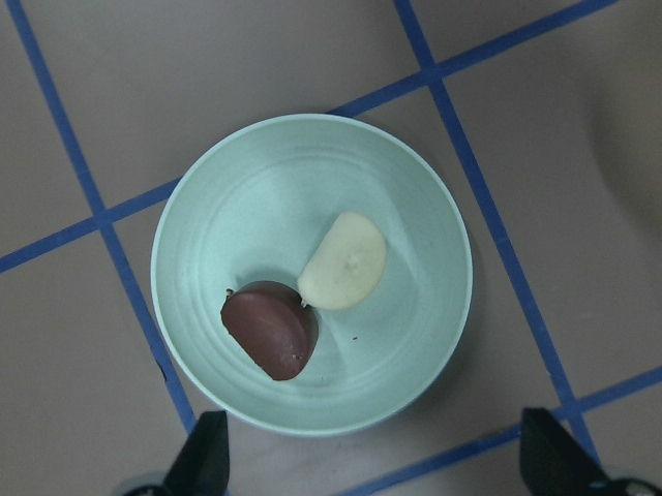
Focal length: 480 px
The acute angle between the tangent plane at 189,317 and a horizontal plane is 39 degrees.
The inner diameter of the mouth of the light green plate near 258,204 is 192 mm.
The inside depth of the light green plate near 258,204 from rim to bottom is 23 mm.
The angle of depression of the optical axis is 86 degrees.
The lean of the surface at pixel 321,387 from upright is 71 degrees.
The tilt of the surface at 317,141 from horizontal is 43 degrees.
